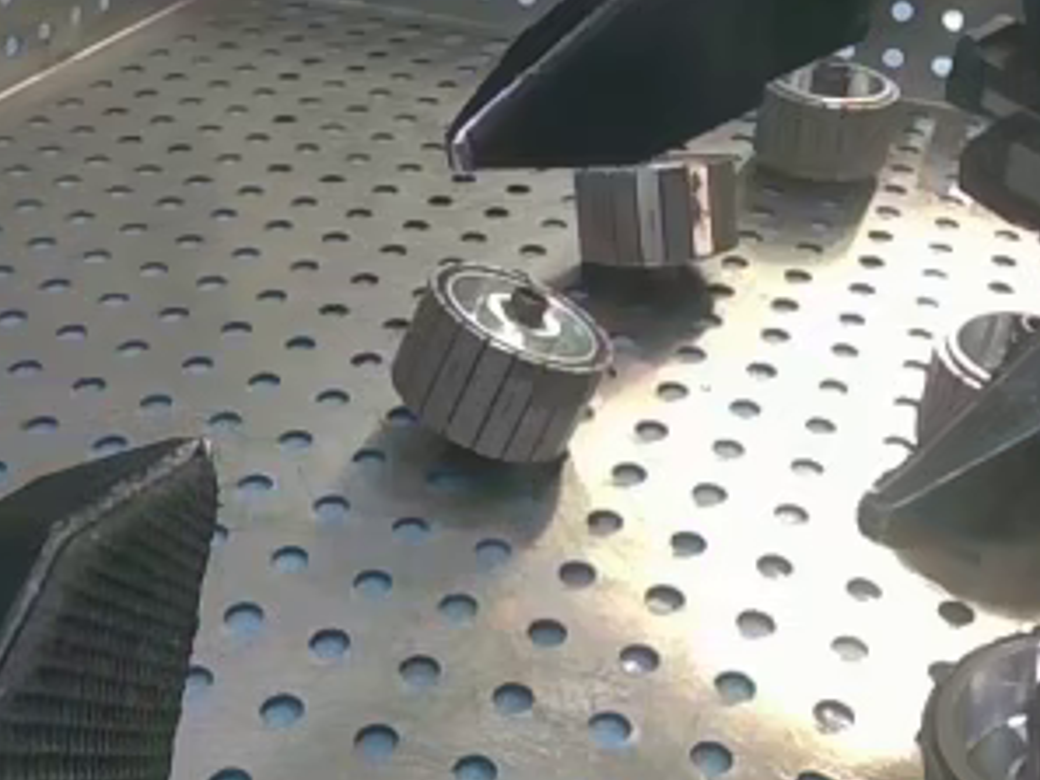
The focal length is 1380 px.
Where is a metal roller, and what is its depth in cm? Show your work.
Location: (505, 358)
Edges: (416, 321), (583, 408)
Size in the image = √((583 - 416)² + (408 - 321)²) = 188 px
Actual size ≈ 3.4 cm
Distance from the camera = focal length · actual size / size in the image = 1380 · 3.4 / 188 = 25.0 cm
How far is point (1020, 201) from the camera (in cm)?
20.4
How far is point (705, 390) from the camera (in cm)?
27.8
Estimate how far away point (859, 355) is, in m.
0.292
